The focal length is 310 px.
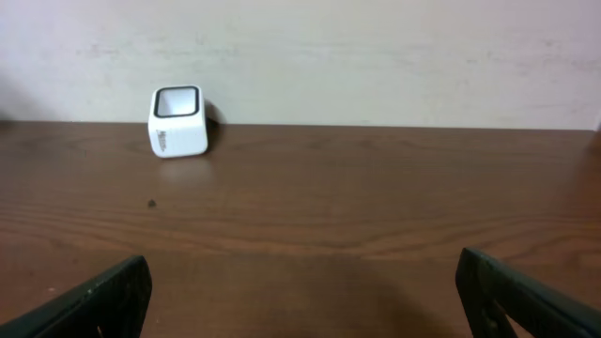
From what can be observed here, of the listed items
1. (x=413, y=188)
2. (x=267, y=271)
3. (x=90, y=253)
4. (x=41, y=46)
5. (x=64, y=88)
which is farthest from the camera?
(x=64, y=88)

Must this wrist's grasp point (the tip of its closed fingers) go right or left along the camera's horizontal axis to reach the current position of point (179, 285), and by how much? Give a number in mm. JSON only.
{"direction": "left", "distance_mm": 112}

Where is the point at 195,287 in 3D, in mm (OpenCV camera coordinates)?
(-96, 113, 285)

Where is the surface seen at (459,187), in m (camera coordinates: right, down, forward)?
(0.224, 0.027, 0.420)

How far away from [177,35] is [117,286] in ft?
1.797

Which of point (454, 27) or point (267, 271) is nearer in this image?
point (267, 271)

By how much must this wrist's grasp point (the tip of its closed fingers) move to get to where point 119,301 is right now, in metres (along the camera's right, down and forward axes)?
(-0.046, 0.000, -0.017)

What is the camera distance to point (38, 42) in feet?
1.822

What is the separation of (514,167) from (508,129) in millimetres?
153

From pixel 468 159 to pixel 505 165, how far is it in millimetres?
53

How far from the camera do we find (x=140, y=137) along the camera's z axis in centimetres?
56.1

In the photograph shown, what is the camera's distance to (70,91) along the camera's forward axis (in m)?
0.599

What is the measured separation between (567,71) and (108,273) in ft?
2.280

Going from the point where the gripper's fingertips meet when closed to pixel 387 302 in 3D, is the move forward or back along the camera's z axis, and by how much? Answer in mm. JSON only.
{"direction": "forward", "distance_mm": 175}

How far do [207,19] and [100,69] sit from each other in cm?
23.7

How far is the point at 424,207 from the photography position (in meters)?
0.383

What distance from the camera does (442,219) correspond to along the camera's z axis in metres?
0.363

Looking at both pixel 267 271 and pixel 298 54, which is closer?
pixel 267 271

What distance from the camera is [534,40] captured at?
491 millimetres

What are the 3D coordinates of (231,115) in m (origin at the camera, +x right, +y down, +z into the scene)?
(-0.130, -0.102, 0.599)

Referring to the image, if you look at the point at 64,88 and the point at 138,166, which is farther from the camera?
the point at 64,88

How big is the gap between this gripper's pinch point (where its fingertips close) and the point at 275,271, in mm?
217

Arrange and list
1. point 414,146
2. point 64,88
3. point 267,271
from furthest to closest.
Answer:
1. point 64,88
2. point 414,146
3. point 267,271

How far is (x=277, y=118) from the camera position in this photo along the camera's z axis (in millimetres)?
595

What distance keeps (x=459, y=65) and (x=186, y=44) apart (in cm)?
47.7

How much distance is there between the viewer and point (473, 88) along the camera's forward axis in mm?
537

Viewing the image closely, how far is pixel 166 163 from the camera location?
1.573 ft
